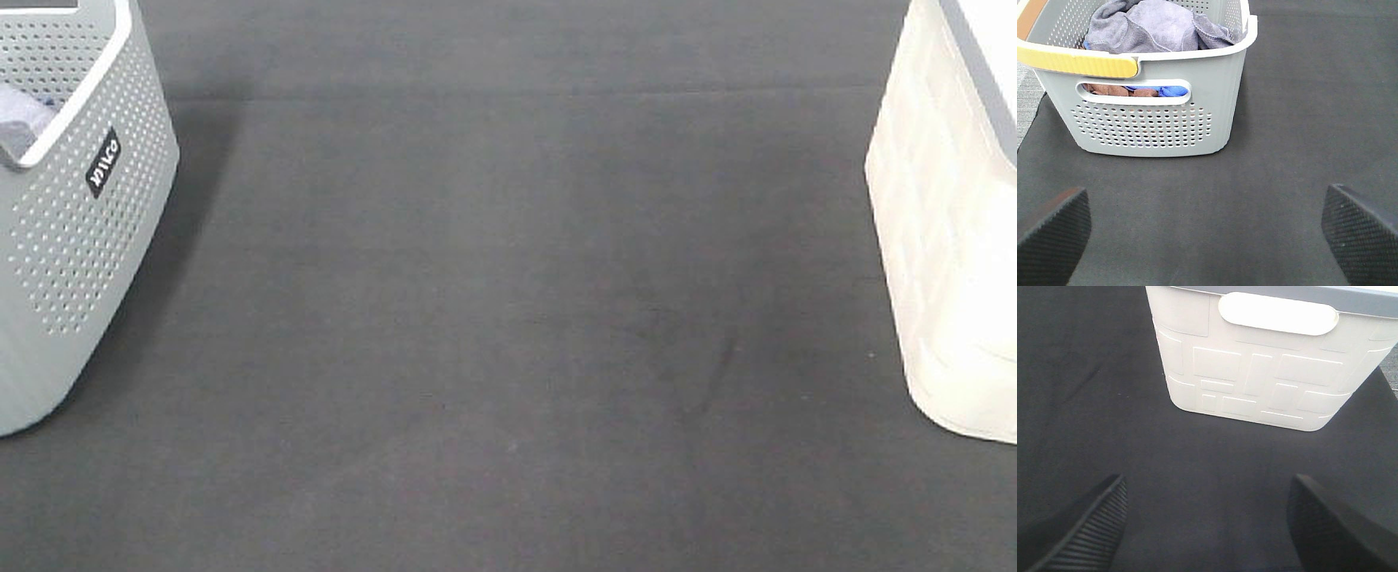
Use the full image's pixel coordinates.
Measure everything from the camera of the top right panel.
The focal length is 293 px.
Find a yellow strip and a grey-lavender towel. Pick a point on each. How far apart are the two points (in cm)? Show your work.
Yellow strip: pixel (1076, 59), depth ≈ 27.7 cm
Grey-lavender towel: pixel (1154, 26), depth ≈ 50.1 cm
Gap in the image plane ≈ 11.4 cm
Depth gap = 50.1 − 27.7 = 22.4 cm
Distance = √(gap in the image plane² + depth gap²) = √(11.4² + 22.4²) = 25.1 cm
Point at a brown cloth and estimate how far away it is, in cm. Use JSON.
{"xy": [1114, 90], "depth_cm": 43.3}
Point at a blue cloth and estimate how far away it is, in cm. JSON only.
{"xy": [1173, 92], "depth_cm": 42.6}
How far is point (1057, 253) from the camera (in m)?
0.096
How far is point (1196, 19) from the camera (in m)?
0.413
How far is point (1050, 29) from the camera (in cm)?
37.8
